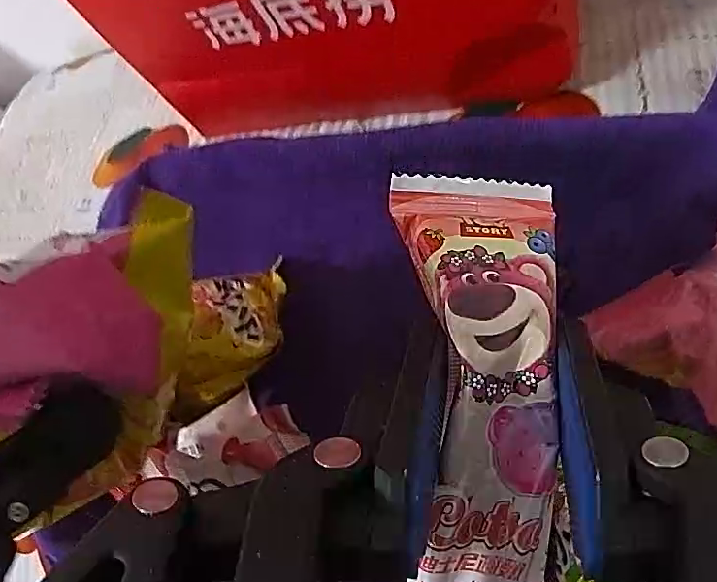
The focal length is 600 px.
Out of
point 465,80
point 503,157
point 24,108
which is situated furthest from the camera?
point 24,108

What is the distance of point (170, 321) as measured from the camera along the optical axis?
15.7cm

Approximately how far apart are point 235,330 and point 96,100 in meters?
0.295

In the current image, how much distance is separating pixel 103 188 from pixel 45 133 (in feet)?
0.399

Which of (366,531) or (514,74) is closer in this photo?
(366,531)

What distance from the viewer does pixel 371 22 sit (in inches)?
8.90

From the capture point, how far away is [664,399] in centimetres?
18.6

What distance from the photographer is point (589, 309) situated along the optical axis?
21.4 centimetres

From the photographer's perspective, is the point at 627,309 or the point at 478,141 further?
the point at 478,141

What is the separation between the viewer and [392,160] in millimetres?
251

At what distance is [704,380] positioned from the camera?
0.498ft

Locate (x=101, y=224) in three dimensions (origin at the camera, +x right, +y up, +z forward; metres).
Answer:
(-0.139, 0.029, 0.298)

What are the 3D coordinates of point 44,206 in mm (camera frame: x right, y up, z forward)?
(-231, 49, 389)

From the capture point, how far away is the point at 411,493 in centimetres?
8.1

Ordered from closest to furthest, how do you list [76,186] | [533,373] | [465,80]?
[533,373], [465,80], [76,186]

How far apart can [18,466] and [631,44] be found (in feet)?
1.023

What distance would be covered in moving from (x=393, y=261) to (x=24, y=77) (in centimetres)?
47.2

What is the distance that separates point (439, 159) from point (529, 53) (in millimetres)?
61

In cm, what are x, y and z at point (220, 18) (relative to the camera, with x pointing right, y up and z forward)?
(-6.5, 11.4, 23.7)

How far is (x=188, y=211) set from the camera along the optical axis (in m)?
0.162

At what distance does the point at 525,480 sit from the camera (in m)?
0.104

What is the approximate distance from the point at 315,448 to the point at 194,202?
232mm

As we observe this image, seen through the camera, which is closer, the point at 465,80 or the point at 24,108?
the point at 465,80
